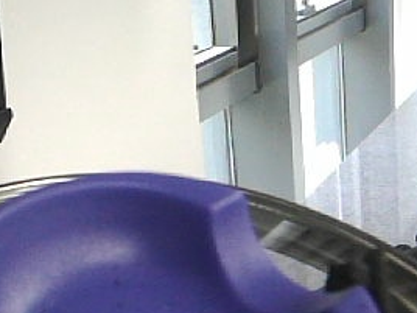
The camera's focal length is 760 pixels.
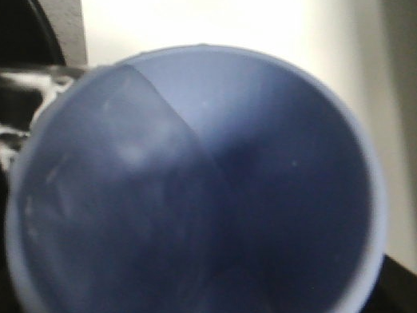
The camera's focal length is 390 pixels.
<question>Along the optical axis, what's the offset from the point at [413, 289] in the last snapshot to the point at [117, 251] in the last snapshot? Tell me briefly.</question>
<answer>Close to 1.5 inches.</answer>
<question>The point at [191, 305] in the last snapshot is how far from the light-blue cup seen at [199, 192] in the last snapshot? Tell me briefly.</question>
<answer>My estimate is 1.4 inches.</answer>
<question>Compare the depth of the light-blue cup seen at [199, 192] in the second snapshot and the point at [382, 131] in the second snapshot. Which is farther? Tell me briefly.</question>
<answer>Farther: the point at [382, 131] in the second snapshot</answer>
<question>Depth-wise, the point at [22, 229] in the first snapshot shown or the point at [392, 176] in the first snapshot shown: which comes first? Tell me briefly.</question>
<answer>The point at [22, 229] in the first snapshot shown is nearer.</answer>
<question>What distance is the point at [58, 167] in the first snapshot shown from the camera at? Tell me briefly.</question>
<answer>25.6 inches or so.</answer>
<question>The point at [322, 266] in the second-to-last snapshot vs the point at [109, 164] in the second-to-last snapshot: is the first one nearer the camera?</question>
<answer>Yes.</answer>
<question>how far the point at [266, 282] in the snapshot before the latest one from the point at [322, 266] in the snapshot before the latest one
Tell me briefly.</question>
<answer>3.5 inches</answer>
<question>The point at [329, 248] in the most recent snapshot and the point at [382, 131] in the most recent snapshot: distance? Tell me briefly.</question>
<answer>The distance is about 9.1 inches.</answer>
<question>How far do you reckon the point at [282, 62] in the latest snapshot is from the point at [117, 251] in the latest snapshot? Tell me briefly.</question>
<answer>Straight line: 2.7 inches.</answer>
